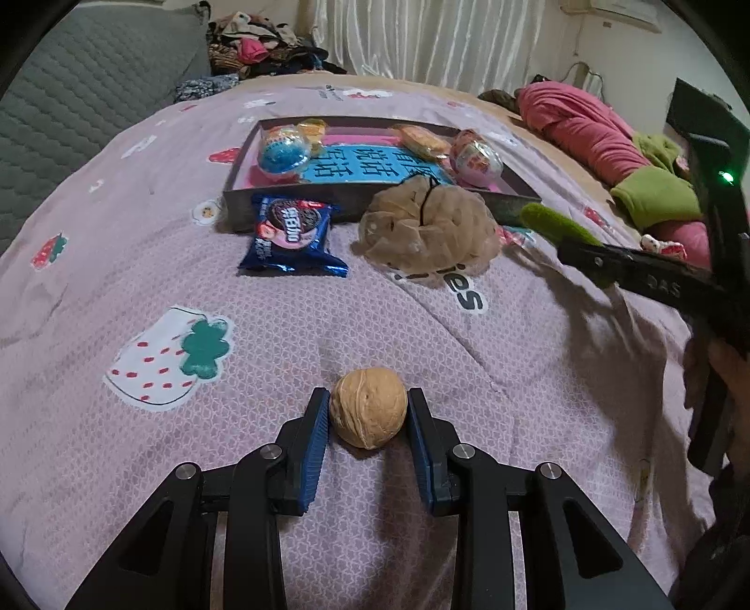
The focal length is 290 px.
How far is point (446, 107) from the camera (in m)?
0.602
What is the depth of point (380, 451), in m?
0.112
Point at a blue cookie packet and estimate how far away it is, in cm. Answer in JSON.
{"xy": [287, 242], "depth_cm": 17.4}
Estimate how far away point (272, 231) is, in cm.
17.6
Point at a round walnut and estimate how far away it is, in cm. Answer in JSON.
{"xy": [368, 399], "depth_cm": 10.6}
